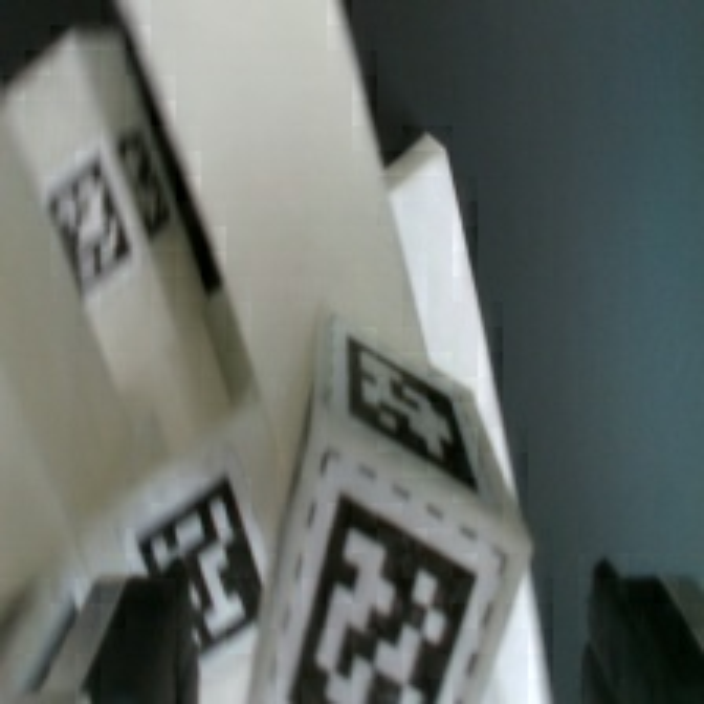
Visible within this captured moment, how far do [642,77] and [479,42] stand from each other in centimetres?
6.1

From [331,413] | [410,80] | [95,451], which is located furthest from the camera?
[410,80]

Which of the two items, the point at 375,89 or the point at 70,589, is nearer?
the point at 70,589

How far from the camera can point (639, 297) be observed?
7.72 inches

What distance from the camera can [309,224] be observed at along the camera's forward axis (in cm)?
8.6

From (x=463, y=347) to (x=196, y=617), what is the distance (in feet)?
0.318

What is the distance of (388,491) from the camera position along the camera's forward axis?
63 millimetres

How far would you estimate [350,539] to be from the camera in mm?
64

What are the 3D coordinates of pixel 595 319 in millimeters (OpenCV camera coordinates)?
(94, -6, 197)

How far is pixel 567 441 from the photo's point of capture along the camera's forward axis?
20.5 centimetres

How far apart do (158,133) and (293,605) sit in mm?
142

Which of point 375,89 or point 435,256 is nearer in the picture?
point 435,256

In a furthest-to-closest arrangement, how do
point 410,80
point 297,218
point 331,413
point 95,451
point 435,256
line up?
1. point 410,80
2. point 435,256
3. point 95,451
4. point 297,218
5. point 331,413

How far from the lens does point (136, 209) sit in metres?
0.152

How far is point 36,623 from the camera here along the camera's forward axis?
88mm

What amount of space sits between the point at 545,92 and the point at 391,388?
0.132 metres

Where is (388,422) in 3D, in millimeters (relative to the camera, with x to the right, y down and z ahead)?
(4, 6, 70)

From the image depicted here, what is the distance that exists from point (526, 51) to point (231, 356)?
0.125 meters

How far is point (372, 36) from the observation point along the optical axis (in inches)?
6.90

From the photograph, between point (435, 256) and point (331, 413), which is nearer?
point (331, 413)

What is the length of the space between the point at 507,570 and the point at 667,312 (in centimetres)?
16.9

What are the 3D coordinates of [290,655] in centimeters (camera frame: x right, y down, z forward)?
(-0.9, 2.3, 6.7)

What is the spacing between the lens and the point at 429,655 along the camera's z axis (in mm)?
68
